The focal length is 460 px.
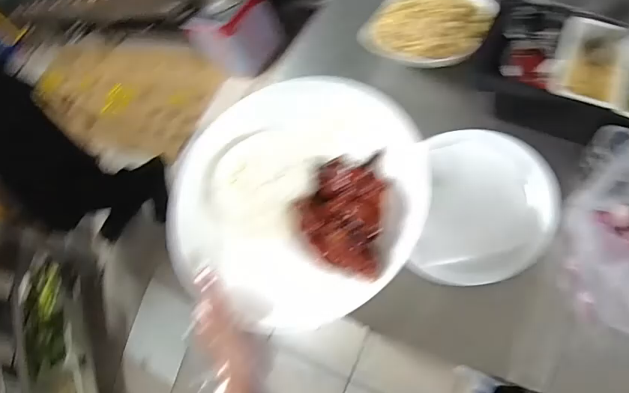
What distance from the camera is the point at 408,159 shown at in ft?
1.457

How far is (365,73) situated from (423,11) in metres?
0.153

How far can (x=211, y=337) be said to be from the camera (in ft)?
1.281

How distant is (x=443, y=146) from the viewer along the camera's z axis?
0.526 metres

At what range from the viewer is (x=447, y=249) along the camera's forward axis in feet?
1.536

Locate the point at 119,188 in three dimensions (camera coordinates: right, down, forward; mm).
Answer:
(-878, -79, 1935)

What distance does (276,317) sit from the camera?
417 mm

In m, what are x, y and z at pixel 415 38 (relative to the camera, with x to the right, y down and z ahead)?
(0.117, -0.208, 0.564)

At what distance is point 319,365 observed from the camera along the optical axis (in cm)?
132.8

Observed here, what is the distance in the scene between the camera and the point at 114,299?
170.1 cm

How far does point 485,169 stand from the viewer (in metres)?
0.490

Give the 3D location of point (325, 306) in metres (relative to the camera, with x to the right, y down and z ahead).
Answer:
(0.009, 0.100, 0.413)

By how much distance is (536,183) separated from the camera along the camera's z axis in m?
0.465
